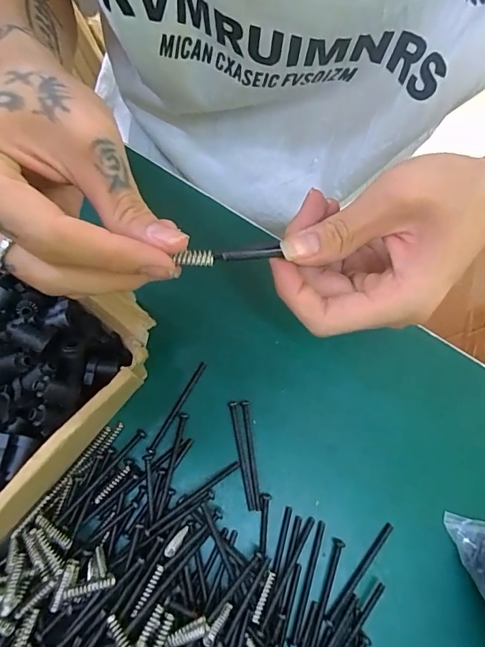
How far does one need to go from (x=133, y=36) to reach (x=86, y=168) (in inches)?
6.40

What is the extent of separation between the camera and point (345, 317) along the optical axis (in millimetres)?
183

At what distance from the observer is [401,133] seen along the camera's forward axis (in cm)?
26.4

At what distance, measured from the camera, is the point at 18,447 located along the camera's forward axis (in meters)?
0.185

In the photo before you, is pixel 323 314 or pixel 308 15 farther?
pixel 308 15

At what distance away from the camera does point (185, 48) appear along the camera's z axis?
0.892 feet

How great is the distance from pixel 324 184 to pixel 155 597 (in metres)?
0.299

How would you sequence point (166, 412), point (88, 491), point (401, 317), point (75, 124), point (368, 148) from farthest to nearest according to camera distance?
point (368, 148) > point (166, 412) > point (88, 491) > point (401, 317) > point (75, 124)

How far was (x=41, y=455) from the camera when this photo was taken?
170mm

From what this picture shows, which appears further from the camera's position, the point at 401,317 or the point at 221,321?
the point at 221,321

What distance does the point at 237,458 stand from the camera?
9.38 inches

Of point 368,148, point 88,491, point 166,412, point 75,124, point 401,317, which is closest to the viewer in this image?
point 75,124

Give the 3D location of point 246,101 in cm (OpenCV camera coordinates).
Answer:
(0.3, -16.7, 30.0)

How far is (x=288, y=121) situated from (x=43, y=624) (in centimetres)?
36.2

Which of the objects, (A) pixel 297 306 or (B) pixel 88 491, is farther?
(B) pixel 88 491

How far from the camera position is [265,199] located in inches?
14.08

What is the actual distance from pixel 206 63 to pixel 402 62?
130mm

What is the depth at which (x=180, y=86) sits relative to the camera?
0.973ft

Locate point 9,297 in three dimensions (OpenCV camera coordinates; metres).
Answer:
(-0.124, -0.014, 0.212)

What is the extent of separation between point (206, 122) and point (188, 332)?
216 mm

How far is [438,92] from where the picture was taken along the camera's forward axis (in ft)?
0.776

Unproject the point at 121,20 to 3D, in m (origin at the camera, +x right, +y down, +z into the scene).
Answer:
(-0.077, -0.192, 0.253)
